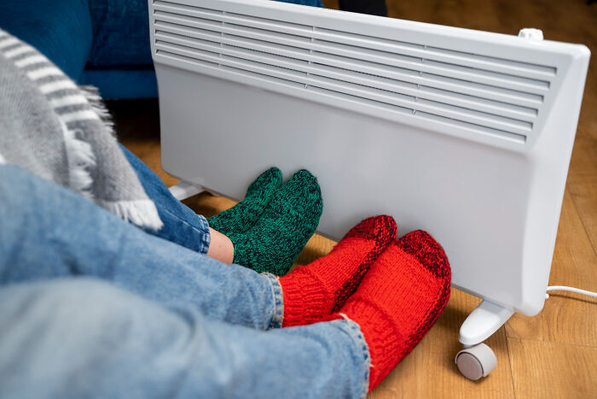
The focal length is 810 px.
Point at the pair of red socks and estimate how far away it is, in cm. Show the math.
Location: (373, 289)
Edge pixels: (283, 296), (449, 284)
Size in pixels = √((449 - 283)² + (296 - 284)²) = 166 px
True size ≈ 25.1 cm
Distance = focal length · true size / size in pixels = 810 · 25.1 / 166 = 122.5 cm
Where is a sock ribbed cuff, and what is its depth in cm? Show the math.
Location: (302, 298)
Edge pixels: (299, 266), (304, 324)
Size in pixels = √((304 - 299)² + (324 - 266)²) = 58 px
True size ≈ 8.4 cm
Distance = focal length · true size / size in pixels = 810 · 8.4 / 58 = 117.3 cm
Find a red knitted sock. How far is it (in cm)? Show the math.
Location: (400, 300)
Edge pixels: (369, 389), (427, 233)
Size in pixels = √((427 - 369)² + (389 - 233)²) = 166 px
True size ≈ 24.7 cm
Distance = focal length · true size / size in pixels = 810 · 24.7 / 166 = 120.5 cm
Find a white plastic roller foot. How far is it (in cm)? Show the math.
Location: (475, 337)
Edge pixels: (468, 378), (491, 303)
Size in pixels = √((491 - 468)² + (378 - 303)²) = 78 px
True size ≈ 11.9 cm
Distance = focal length · true size / size in pixels = 810 · 11.9 / 78 = 123.6 cm
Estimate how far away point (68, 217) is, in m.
0.90
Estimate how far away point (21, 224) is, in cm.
86.6
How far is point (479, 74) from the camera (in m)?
1.11
